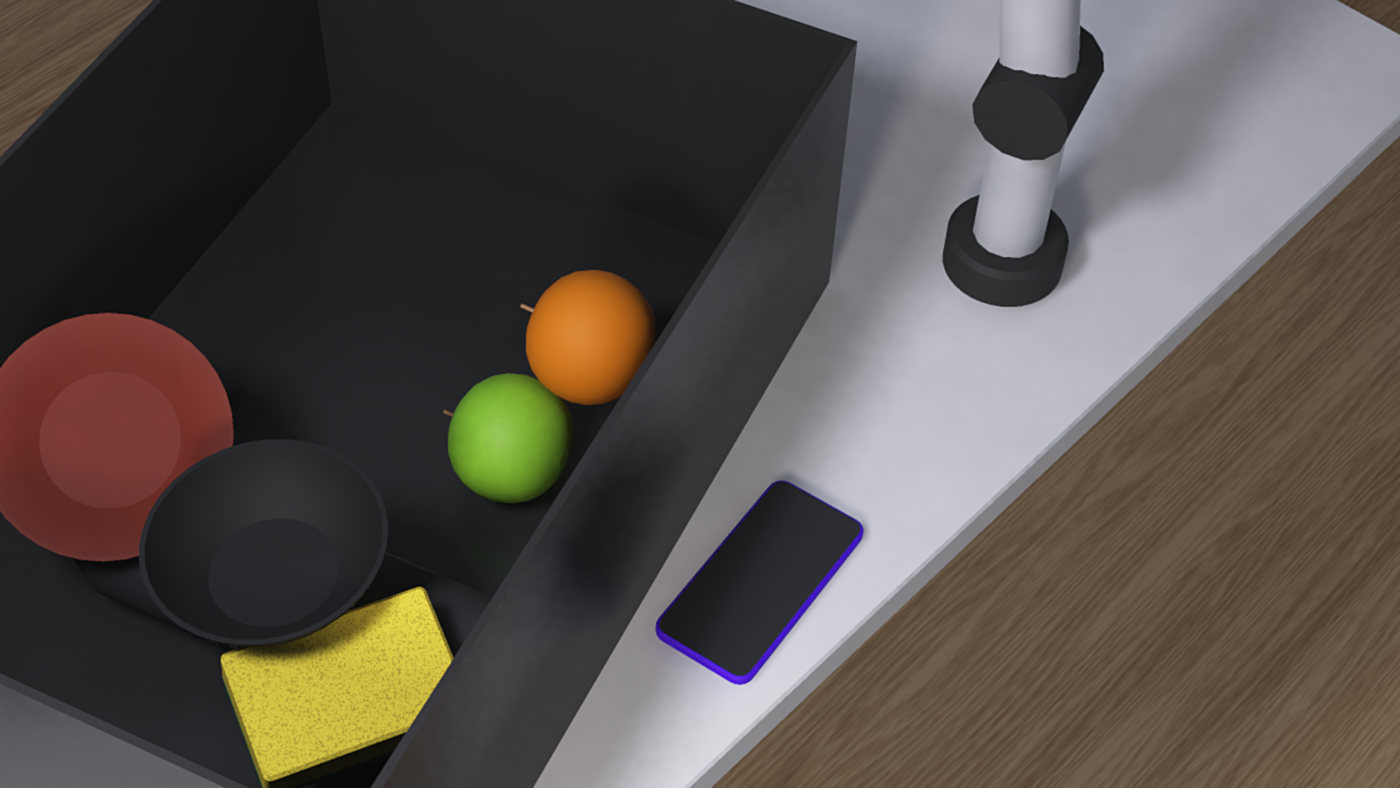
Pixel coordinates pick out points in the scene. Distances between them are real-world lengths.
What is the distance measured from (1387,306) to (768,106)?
156.0 cm

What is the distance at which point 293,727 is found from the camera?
43.72 inches

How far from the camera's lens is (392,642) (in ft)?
3.742

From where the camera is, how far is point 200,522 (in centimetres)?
117.1

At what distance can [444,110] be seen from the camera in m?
1.516

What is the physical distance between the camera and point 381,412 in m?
1.387

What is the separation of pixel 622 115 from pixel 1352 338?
4.924ft

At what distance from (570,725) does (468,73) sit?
0.481m

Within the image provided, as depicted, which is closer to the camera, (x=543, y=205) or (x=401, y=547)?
(x=401, y=547)

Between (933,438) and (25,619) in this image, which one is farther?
(933,438)

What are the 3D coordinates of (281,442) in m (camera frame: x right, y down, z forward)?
(-0.231, 0.027, 1.177)

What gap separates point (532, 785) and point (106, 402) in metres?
0.330

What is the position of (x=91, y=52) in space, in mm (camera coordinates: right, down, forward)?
(-831, -466, 2913)

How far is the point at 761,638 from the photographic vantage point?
1.281 metres

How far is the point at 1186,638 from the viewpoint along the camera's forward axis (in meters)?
2.372

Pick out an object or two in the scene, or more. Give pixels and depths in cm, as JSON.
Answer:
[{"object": "plate", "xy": [102, 430], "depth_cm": 122.7}, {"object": "bowl", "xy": [263, 542], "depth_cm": 117.5}]

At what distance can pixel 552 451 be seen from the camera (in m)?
1.300

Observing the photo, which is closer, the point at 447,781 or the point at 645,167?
the point at 447,781
